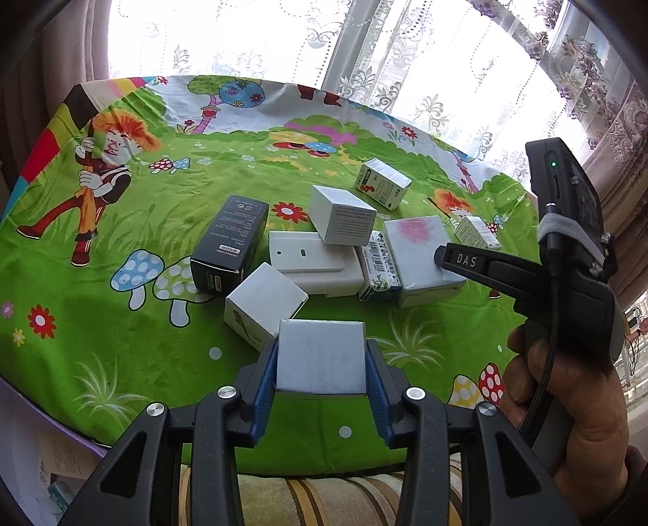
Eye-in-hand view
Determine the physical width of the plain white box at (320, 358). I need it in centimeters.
Approximately 3.7 centimeters.
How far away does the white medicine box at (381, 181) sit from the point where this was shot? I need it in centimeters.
That's 30.8 centimeters.
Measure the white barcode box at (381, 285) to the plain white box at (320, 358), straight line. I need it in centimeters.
They're about 12.6 centimeters apart.
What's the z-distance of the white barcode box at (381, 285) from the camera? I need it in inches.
Maybe 8.4 inches.
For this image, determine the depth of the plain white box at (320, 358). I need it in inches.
About 4.1 inches from the camera.
